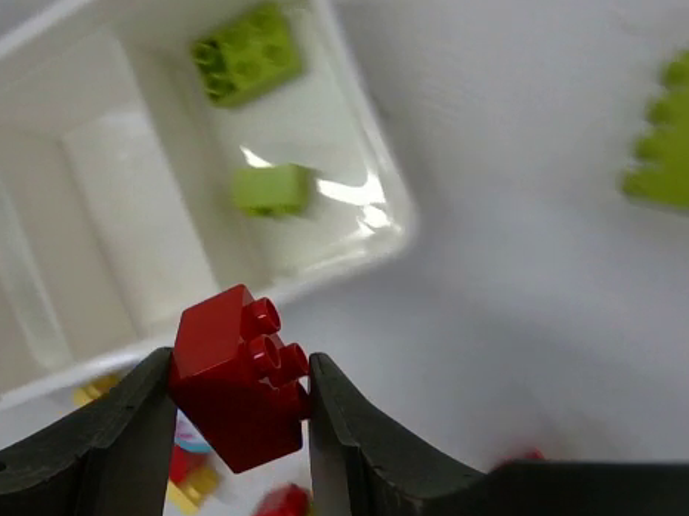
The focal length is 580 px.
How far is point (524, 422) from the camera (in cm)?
28.6
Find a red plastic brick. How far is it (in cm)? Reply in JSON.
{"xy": [237, 388], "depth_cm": 12.9}
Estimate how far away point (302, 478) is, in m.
0.317
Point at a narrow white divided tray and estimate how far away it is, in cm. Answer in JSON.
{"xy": [30, 225], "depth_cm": 28.9}
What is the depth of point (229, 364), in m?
0.125
